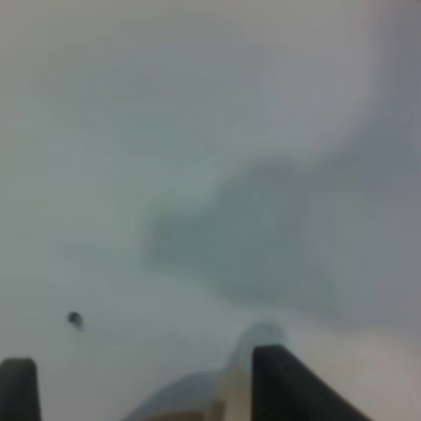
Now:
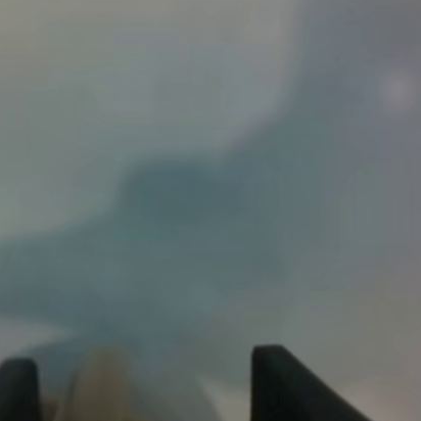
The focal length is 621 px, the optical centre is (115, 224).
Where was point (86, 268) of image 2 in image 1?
[207, 322]
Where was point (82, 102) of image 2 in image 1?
[201, 215]
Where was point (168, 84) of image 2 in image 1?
[257, 202]
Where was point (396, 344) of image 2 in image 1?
out of view
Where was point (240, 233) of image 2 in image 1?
[311, 299]
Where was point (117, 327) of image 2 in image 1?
[230, 362]
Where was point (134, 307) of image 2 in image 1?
[241, 348]
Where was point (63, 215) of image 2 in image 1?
[191, 287]
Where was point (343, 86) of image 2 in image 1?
[376, 201]
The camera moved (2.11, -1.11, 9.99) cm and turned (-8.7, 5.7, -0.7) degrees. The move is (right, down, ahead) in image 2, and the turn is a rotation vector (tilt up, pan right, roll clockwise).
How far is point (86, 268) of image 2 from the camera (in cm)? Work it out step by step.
In image 1: (207, 322)
Lens distortion: small
Corrected for the turn = (207, 322) rotated by (8.7, -5.7, 0.7) degrees = (143, 227)
Shift in x = 143 - 86 = 57 px
Pixels from centre = 143 - 115 = 28 px
Depth = (focal length × move right - pixels from centre × move ahead) / shift = (621 × 2.11 - 28 × 9.99) / 57 = (1310.31 - 279.72) / 57 = 1030.59 / 57 = 18.1 cm
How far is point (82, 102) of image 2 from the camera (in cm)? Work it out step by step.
In image 1: (201, 215)
Lens distortion: small
Corrected for the turn = (201, 215) rotated by (8.7, -5.7, 0.7) degrees = (140, 121)
Shift in x = 140 - 82 = 58 px
Pixels from centre = 140 - 115 = 25 px
Depth = (focal length × move right - pixels from centre × move ahead) / shift = (621 × 2.11 - 25 × 9.99) / 58 = (1310.31 - 249.75) / 58 = 1060.56 / 58 = 18.3 cm
